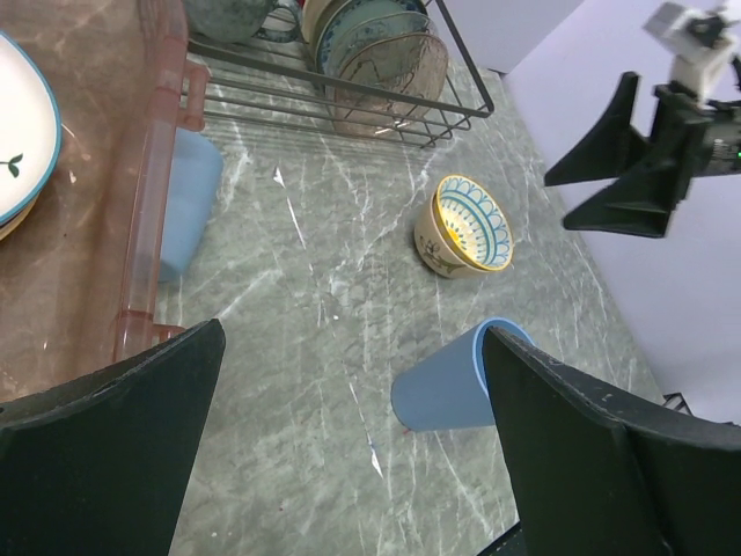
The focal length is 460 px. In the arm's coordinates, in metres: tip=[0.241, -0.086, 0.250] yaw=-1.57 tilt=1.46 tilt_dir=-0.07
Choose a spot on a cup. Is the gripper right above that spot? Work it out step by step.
Cup: at (222, 20)
Spot straight below the gripper: (178, 451)
Offset right in the image ≈ -0.065 m, ignoring height (the point only appears right of the landing spot because of the viewpoint)
Offset up in the image ≈ 0.386 m
Image right, in the arm's axes = (cos(yaw), sin(yaw)) = (cos(-1.57), sin(-1.57)) = (0.001, -1.000)
Image up, in the arm's axes = (-sin(yaw), cos(yaw)) = (1.000, 0.001)
Move = offset right × image right + offset up × image up = -0.065 × (0.001, -1.000) + 0.386 × (1.000, 0.001) = (0.386, 0.065) m
Goal = tip + move = (0.241, -0.086) + (0.386, 0.065) = (0.627, -0.021) m
Length of the move = √(0.386² + 0.065²) = 0.391 m
Lined up (within 0.02 m)? 0.391 ≥ 0.02, so no
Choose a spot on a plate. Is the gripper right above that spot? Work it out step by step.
Plate: at (29, 110)
Spot straight below the gripper: (178, 451)
Offset right in the image ≈ -0.159 m
Offset up in the image ≈ 0.193 m
Image right, in the arm's axes = (cos(yaw), sin(yaw)) = (cos(-1.57), sin(-1.57)) = (0.001, -1.000)
Image up, in the arm's axes = (-sin(yaw), cos(yaw)) = (1.000, 0.001)
Move = offset right × image right + offset up × image up = -0.159 × (0.001, -1.000) + 0.193 × (1.000, 0.001) = (0.193, 0.159) m
Goal = tip + move = (0.241, -0.086) + (0.193, 0.159) = (0.434, 0.073) m
Length of the move = √(0.193² + 0.159²) = 0.250 m
Lined up (within 0.02 m)? 0.250 ≥ 0.02, so no
